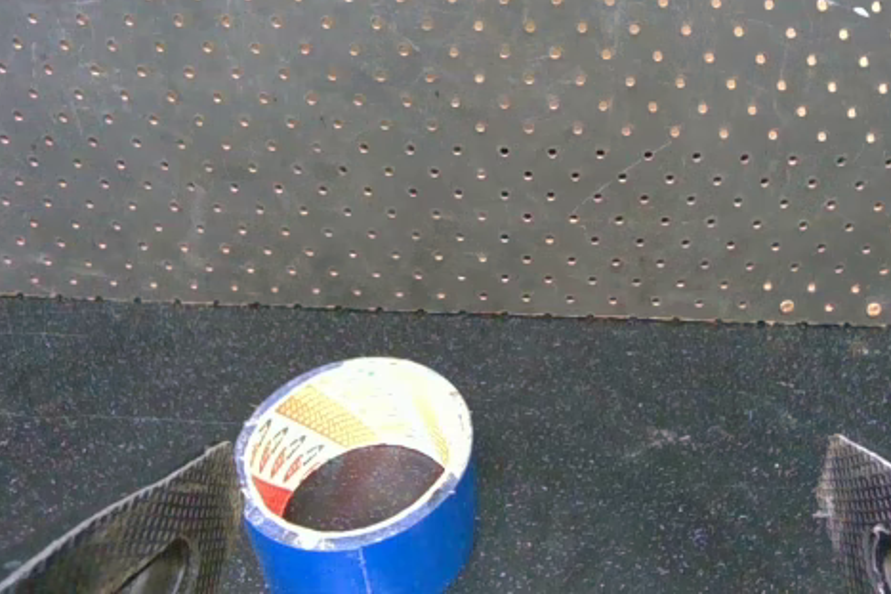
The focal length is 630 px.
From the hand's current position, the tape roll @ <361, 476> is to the left.
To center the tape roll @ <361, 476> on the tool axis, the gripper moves 3.1 inches left and 5.7 inches down.
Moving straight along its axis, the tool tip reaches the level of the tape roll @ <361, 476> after 4.9 inches.
